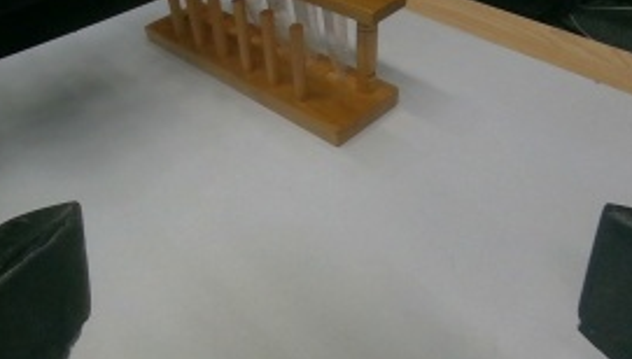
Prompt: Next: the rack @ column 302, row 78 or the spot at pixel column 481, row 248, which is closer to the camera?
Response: The spot at pixel column 481, row 248.

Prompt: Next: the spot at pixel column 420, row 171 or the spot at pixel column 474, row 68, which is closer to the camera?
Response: The spot at pixel column 420, row 171.

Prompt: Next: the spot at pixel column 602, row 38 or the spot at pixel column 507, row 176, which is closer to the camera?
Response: The spot at pixel column 507, row 176.

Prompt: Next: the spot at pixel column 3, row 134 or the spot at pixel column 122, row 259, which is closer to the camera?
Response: The spot at pixel column 122, row 259.

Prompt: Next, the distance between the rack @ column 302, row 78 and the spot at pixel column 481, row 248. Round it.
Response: 16 cm.

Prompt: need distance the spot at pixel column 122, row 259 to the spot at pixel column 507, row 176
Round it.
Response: 24 cm.

